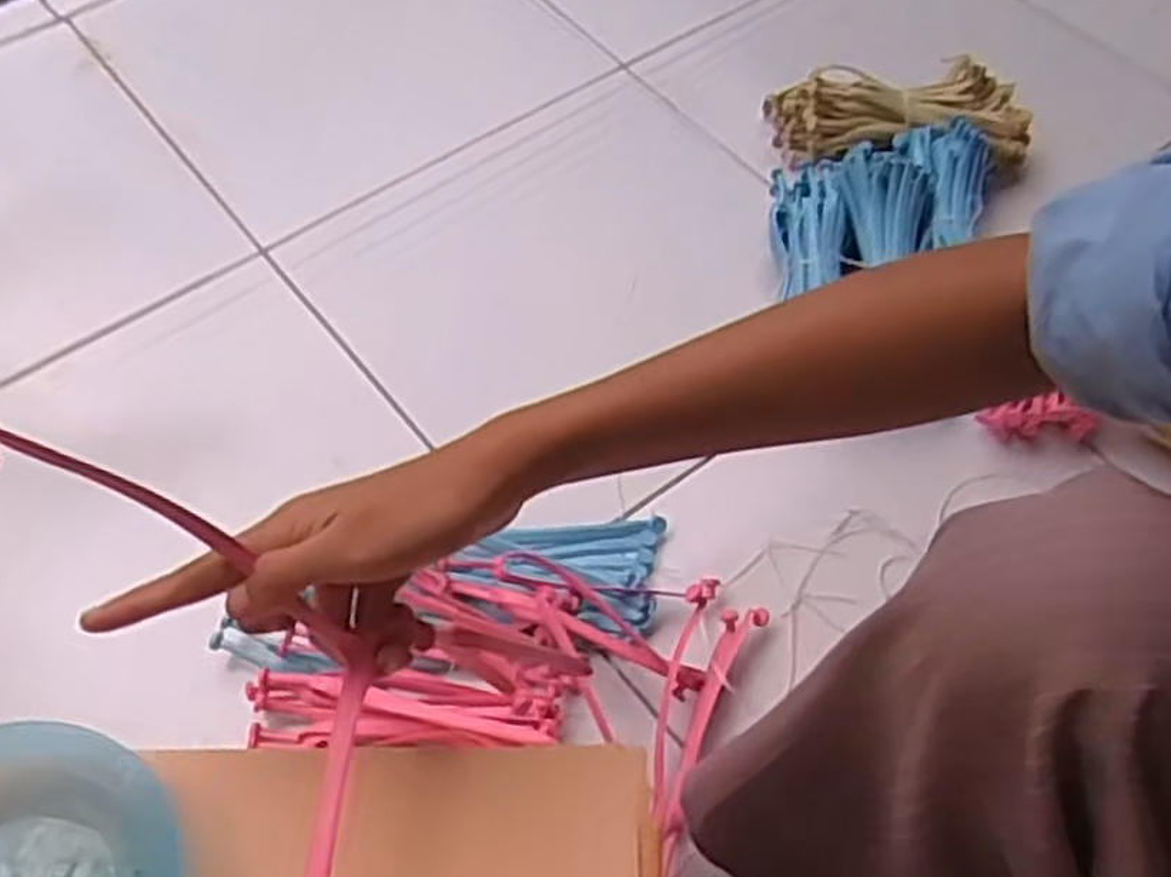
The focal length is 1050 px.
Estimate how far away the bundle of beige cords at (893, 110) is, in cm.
93.6
